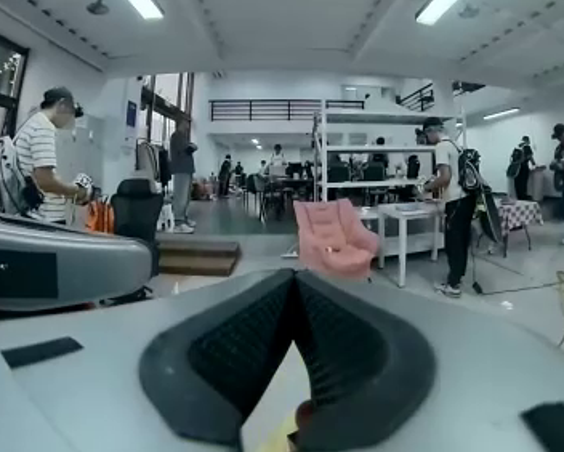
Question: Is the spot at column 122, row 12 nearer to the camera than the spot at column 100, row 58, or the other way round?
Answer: spot at column 122, row 12

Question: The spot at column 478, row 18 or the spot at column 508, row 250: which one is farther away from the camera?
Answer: spot at column 508, row 250

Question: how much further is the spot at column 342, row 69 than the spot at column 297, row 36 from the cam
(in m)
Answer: 0.44

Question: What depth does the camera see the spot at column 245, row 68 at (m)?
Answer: 2.88

